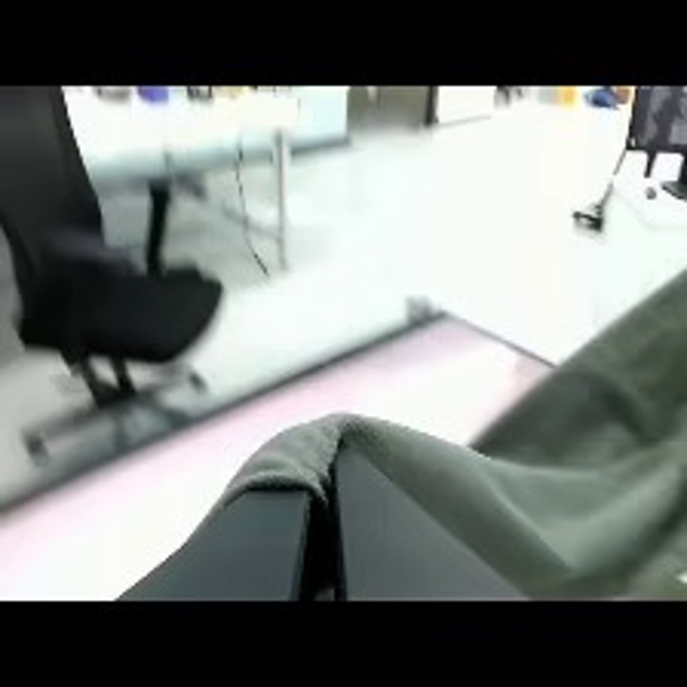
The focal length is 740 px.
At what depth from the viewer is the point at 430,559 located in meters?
0.12

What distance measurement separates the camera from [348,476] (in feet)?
0.48

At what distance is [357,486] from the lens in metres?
0.14

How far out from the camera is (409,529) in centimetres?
12.6

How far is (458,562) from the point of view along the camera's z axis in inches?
4.54

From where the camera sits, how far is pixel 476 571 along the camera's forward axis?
11.3 cm

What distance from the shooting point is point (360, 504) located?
13.5 cm
